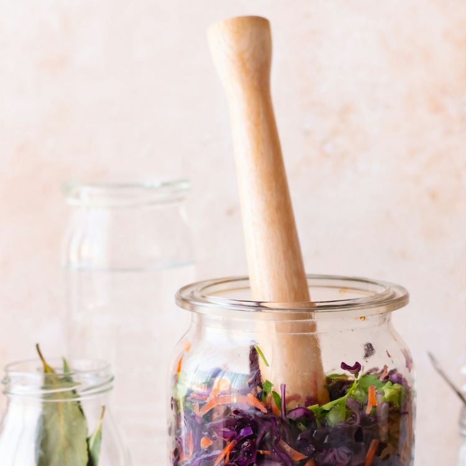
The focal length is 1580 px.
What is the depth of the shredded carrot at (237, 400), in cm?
72.6
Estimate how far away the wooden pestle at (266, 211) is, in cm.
74.5
